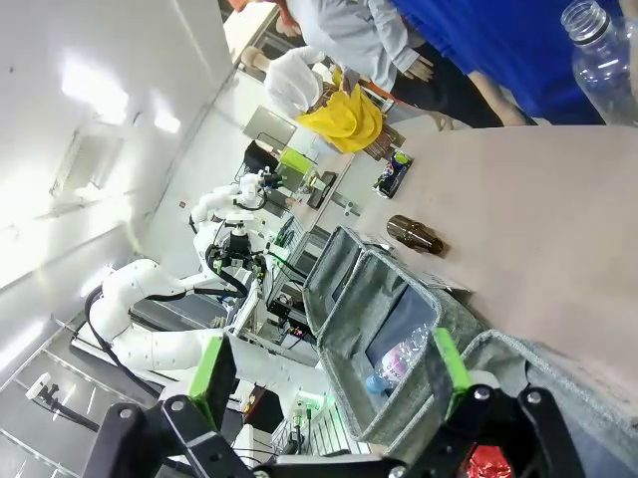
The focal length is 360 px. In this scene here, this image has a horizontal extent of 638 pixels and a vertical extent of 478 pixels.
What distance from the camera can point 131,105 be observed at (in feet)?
9.857

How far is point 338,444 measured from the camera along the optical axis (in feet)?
2.644

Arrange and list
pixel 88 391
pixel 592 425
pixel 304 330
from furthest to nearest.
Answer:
1. pixel 88 391
2. pixel 304 330
3. pixel 592 425

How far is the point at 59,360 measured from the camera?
294.9cm

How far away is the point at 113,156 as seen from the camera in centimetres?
320.7

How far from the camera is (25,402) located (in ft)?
7.423

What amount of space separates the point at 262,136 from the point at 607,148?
5.493 m

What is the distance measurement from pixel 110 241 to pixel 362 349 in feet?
14.744

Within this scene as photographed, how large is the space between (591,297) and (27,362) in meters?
4.211

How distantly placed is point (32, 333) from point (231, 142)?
3945 millimetres

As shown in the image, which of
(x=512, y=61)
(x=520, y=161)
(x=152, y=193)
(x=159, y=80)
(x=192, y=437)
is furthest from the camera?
(x=152, y=193)

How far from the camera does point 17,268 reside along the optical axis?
7.293 feet

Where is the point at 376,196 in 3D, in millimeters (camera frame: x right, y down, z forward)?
(171, -149, 1078)

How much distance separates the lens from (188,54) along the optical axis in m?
3.579

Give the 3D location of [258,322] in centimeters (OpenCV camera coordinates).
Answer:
(-42.3, 52.9, 244.3)

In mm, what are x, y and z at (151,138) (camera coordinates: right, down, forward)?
(-2042, -1295, 3922)

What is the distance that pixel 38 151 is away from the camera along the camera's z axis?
1950mm

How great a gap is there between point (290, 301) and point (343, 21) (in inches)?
71.06

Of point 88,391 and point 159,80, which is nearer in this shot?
point 88,391

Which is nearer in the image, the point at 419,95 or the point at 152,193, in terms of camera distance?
the point at 419,95

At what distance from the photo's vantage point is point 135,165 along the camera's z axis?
3.844 meters

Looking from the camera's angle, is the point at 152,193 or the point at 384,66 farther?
the point at 152,193

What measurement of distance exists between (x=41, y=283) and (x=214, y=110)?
12.218 ft
